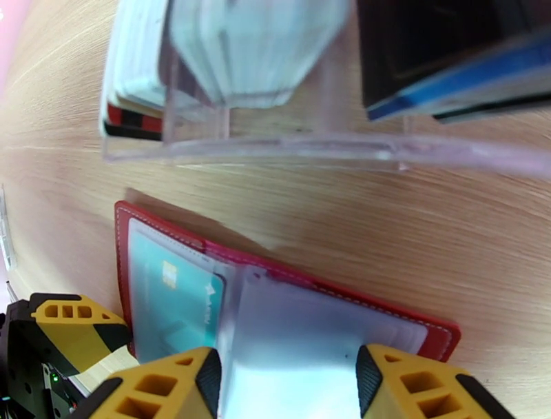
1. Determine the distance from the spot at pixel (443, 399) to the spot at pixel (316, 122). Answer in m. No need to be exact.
0.09 metres.
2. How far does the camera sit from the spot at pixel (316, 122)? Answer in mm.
88 millimetres.
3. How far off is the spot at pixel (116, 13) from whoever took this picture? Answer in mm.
116 millimetres.
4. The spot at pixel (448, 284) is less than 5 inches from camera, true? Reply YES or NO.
YES.
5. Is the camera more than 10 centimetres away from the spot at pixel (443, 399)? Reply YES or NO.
NO.
